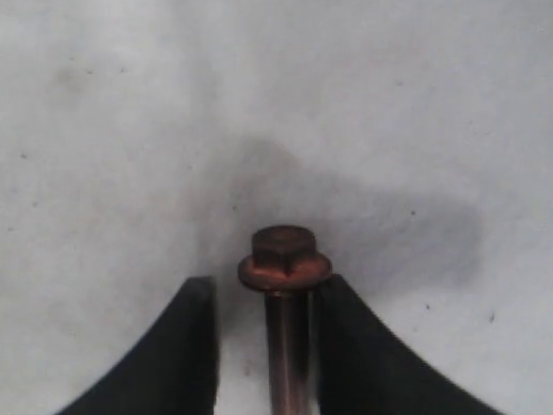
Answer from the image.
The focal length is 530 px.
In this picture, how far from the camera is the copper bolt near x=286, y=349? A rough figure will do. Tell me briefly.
0.12 m or so.
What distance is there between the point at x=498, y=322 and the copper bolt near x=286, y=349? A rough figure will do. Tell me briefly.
~0.06 m
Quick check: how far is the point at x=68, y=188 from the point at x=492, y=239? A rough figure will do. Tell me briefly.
About 0.10 m, straight-line.
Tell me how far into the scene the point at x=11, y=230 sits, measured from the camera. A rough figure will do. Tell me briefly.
The depth is 0.12 m.
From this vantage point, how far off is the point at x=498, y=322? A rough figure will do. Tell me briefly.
Approximately 0.14 m.
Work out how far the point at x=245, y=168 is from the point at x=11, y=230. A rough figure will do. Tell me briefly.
About 0.06 m.
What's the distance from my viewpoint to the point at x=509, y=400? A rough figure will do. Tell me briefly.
Somewhere near 0.15 m.
